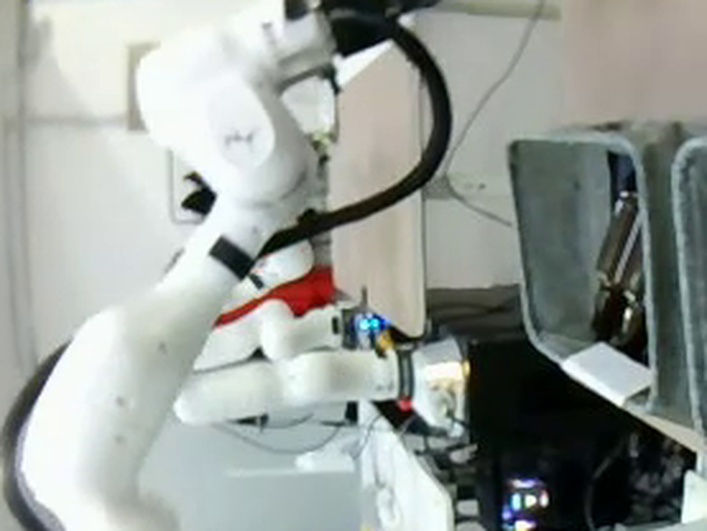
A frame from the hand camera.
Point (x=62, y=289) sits 5.73 m from the camera.
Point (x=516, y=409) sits 2.11 m from the camera.
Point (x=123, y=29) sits 5.62 m from the camera.
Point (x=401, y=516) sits 2.32 m from the camera.
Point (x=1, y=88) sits 5.01 m from the camera.
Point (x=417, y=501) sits 2.20 m from the camera.
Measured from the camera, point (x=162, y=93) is 0.83 m away.
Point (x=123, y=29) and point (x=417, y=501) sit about 4.29 m from each other.
